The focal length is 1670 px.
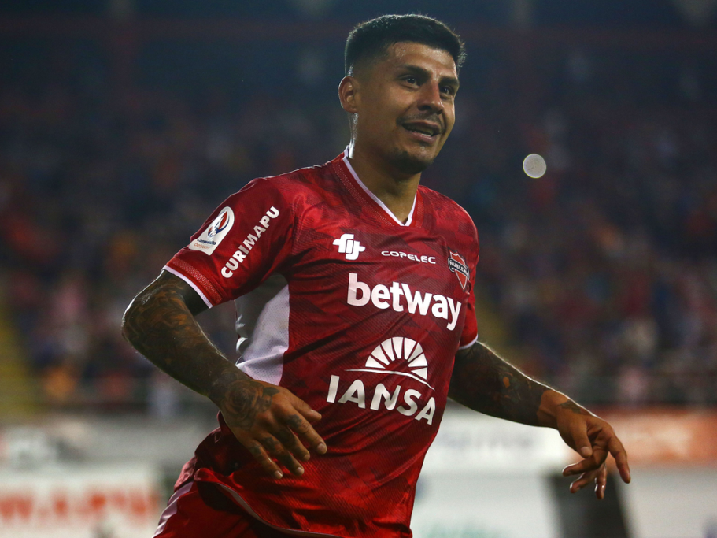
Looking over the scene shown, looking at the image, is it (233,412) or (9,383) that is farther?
(9,383)

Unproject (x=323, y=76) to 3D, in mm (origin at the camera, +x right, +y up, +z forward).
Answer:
(-768, 4183, 36255)

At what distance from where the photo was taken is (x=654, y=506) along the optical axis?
1647 cm

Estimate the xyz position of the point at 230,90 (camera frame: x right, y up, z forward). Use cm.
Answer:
(-269, 375, 3520)

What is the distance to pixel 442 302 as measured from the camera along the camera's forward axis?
5323mm

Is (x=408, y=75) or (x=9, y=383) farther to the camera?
(x=9, y=383)

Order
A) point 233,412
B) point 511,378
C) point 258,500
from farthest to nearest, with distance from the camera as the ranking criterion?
point 511,378
point 258,500
point 233,412

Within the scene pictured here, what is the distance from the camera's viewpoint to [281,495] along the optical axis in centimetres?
482

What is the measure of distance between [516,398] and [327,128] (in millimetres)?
27034

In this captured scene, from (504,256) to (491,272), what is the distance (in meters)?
0.76

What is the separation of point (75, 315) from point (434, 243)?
1560 centimetres

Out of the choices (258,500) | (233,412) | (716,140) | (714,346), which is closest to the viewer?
(233,412)

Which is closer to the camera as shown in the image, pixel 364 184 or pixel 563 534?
pixel 364 184

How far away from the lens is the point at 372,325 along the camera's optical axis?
4.98 metres

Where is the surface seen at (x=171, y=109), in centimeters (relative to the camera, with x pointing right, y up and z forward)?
(-372, 317, 3333)

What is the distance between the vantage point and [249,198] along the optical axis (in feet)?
16.3

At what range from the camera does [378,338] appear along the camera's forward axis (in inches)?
196

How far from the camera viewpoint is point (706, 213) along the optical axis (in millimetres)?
26892

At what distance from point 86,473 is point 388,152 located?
10.9 metres

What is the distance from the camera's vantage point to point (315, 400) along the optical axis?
4887 millimetres

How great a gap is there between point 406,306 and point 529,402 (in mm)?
872

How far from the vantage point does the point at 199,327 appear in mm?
4452

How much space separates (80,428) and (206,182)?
1240 centimetres
